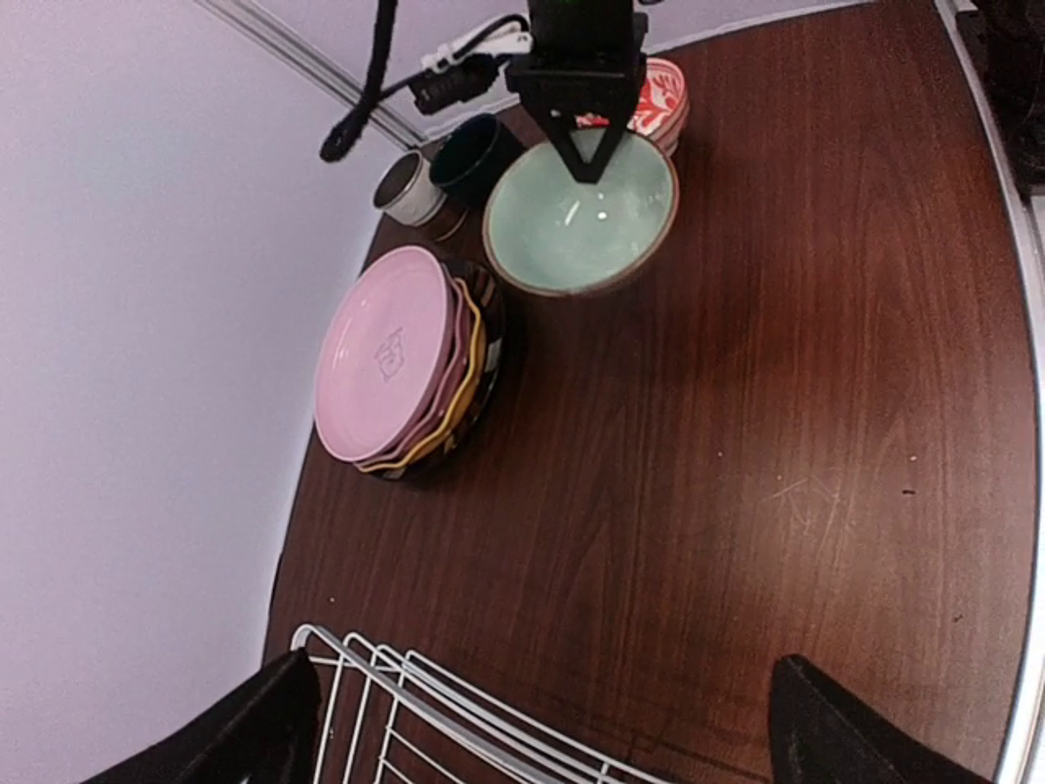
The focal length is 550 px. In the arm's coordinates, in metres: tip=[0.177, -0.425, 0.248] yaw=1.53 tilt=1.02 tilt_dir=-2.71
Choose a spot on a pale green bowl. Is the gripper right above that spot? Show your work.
Pale green bowl: pixel (560, 237)
Going straight down, the gripper lands at: (792, 650)
Gap right in the picture ~ -0.086 m
Gap up in the picture ~ 0.257 m
Picture right, in the arm's axes = (cos(yaw), sin(yaw)) = (cos(1.53), sin(1.53)) = (0.041, 0.999)
Picture up, in the arm's axes = (-sin(yaw), cos(yaw)) = (-0.999, 0.041)
Move = gap right * picture right + gap up * picture up = -0.086 * (0.041, 0.999) + 0.257 * (-0.999, 0.041) = (-0.260, -0.075) m
Target = tip + move = (0.177, -0.425) + (-0.260, -0.075) = (-0.083, -0.500) m
Length of the move = sqrt((-0.260)**2 + (-0.075)**2) = 0.271 m
Lined up (within 0.02 m)? 0.271 >= 0.02, so no
